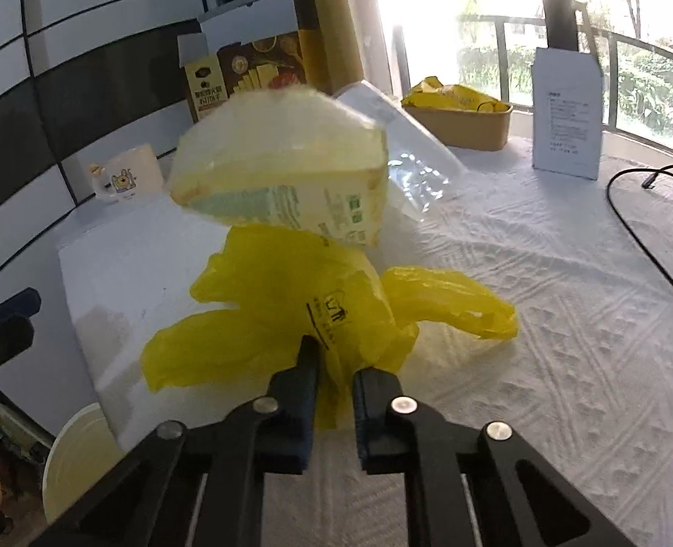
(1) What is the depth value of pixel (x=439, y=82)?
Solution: Roughly 41.7 centimeters.
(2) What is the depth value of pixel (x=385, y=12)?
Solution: Roughly 167.9 centimeters.
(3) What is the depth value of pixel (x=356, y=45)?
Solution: Roughly 52.6 centimeters.
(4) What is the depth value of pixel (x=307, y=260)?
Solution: Roughly 12.1 centimeters.
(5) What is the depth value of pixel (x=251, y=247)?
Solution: Roughly 13.7 centimeters.
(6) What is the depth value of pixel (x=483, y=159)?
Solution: Roughly 34.7 centimeters.
